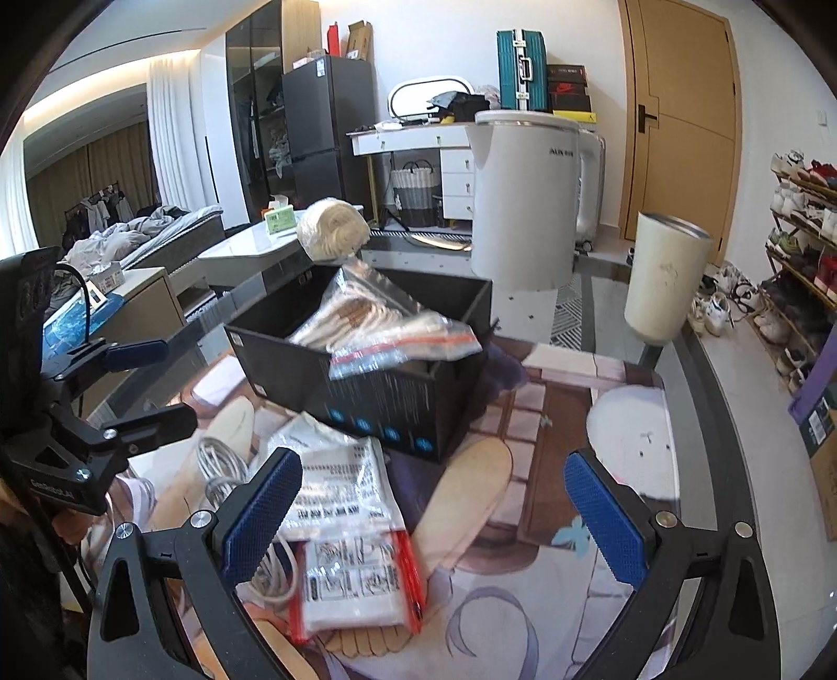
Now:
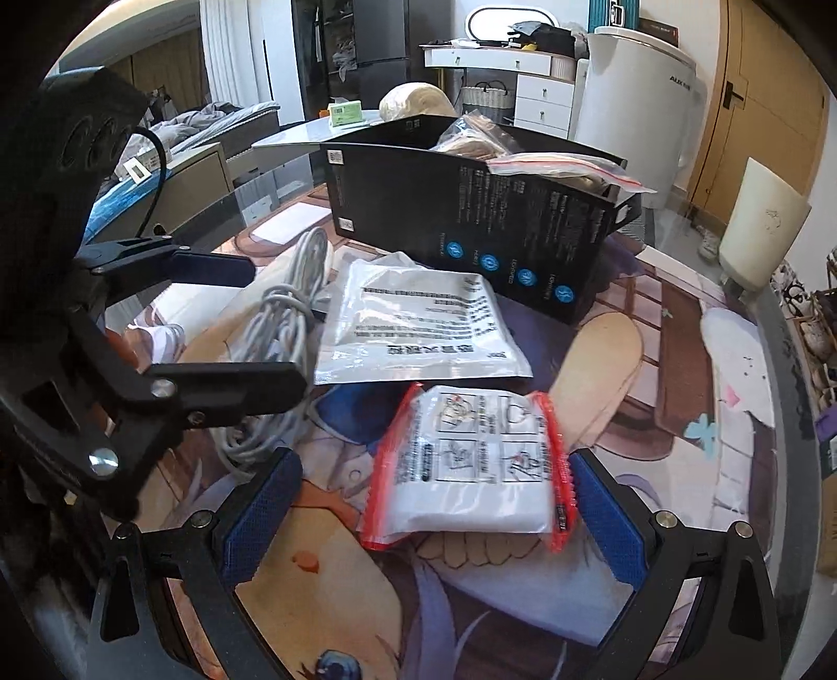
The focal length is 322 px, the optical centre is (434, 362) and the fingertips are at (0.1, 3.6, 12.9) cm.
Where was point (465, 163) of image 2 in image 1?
[321, 356]
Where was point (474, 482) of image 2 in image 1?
[345, 597]
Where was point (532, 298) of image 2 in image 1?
[404, 448]
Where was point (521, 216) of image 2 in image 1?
[370, 392]
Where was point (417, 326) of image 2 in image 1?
[318, 494]
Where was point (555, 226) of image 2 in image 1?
[397, 399]
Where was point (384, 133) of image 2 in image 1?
[279, 297]
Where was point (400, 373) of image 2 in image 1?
[305, 535]
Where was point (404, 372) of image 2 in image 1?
[308, 534]
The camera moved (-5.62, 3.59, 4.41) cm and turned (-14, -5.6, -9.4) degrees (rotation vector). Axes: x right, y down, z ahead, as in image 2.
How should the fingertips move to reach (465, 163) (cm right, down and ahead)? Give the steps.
In image 1: (321, 356)
Lens distortion: too large to triangulate
Depth ~ 12.5 cm
Right of the camera ~ 1.4 cm
Down from the camera ~ -9.0 cm
Offset = (right, down, depth) - fingertips = (1.4, -9.0, 12.5) - (0.1, 3.6, 12.9) = (1.3, -12.6, -0.4) cm
Between the fingers? no
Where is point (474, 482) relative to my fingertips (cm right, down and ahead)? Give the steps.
In image 1: (345, 597)
Lens distortion: too large to triangulate
Depth ~ 8.9 cm
Right of the camera ~ 1.2 cm
Down from the camera ~ 3.5 cm
Offset = (right, down, depth) - fingertips = (1.2, 3.5, 8.9) - (0.1, 3.6, 12.9) = (1.1, -0.1, -4.0) cm
Between the fingers? maybe
